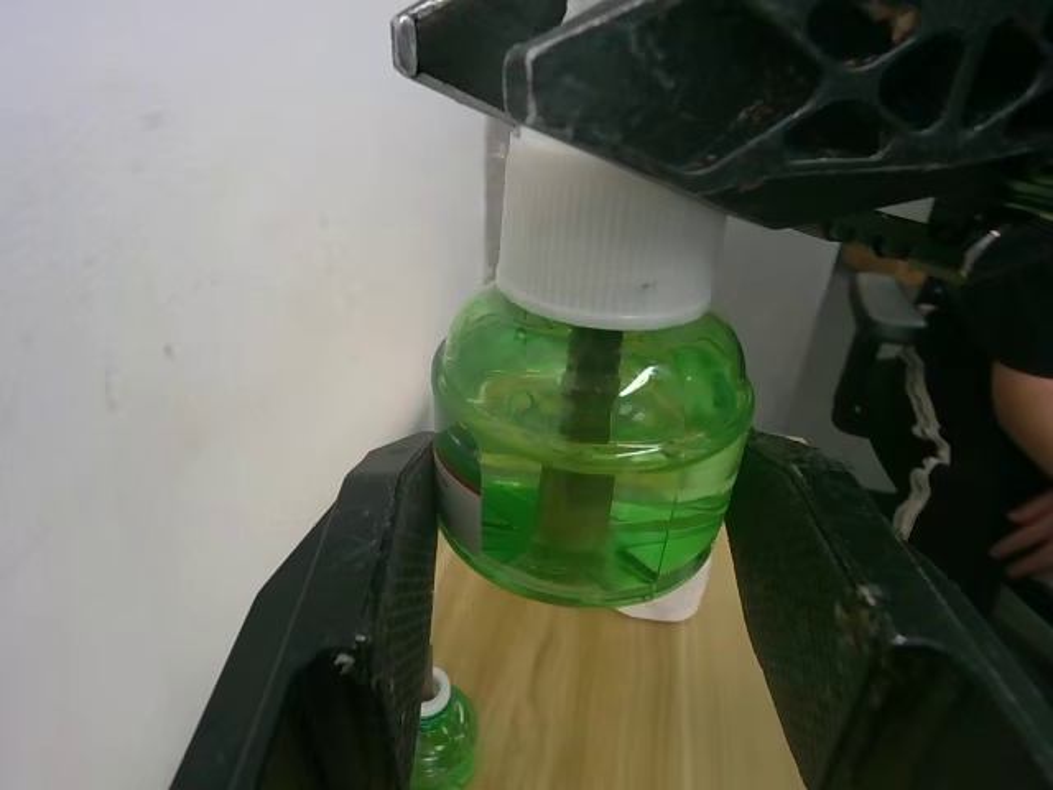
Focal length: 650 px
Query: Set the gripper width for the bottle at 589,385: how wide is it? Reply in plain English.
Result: Measured across, the bottle at 589,385 comes to 0.04m.
